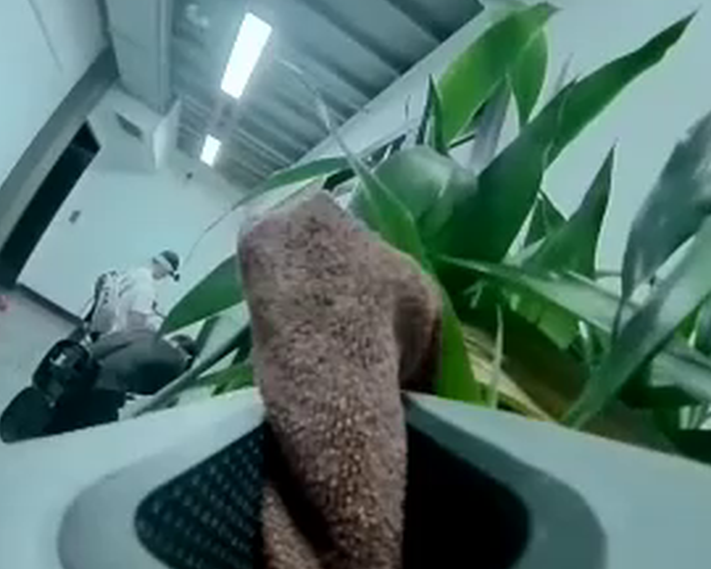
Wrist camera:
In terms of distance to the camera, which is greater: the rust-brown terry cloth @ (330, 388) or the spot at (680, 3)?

The spot at (680, 3).

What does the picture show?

A brown fuzzy cloth is held up in front of a leafy green plant in an indoor room, with a person in a cap in the background.

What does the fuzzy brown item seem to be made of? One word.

Fabric

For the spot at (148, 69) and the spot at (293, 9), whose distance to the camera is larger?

The spot at (148, 69).

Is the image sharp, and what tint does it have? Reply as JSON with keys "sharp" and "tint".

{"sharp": false, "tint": "blue-green"}

